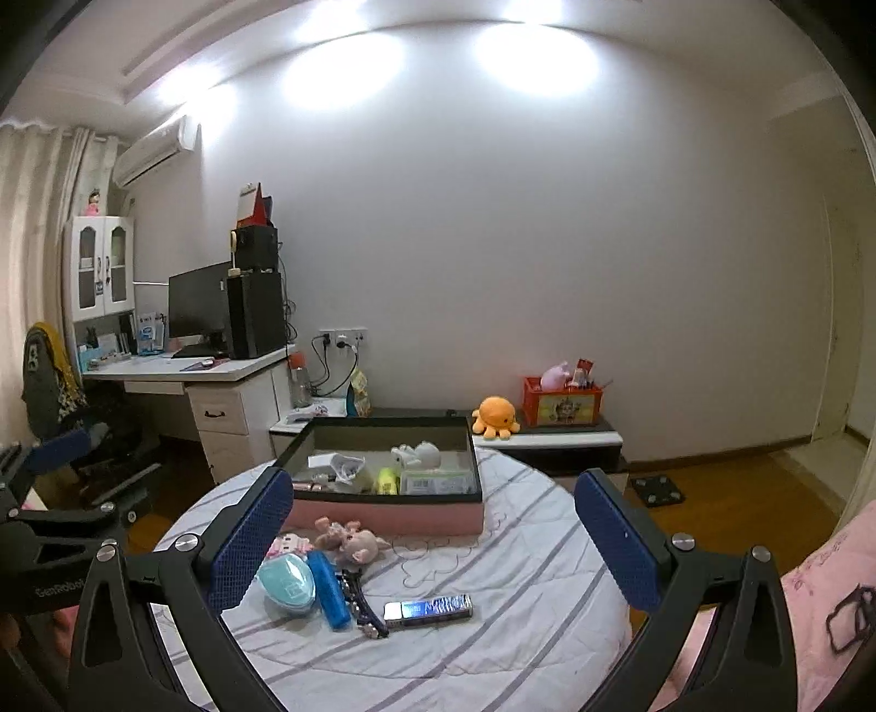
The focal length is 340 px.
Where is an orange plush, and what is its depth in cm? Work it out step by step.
Location: (496, 417)
Edge pixels: (495, 396), (495, 440)
Span in the image = 440 - 396 = 44 px
Actual span ~ 17.2 cm
Depth = focal length * actual span / span in the image = 340 * 17.2 / 44 = 132.9 cm
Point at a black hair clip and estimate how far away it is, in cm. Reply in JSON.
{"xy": [359, 603], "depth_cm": 25.9}
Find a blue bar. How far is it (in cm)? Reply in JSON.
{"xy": [329, 589], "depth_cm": 26.6}
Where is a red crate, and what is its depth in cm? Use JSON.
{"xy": [562, 403], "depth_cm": 133.4}
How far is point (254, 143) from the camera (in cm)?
135.6
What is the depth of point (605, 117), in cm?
115.6
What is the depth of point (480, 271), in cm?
144.3
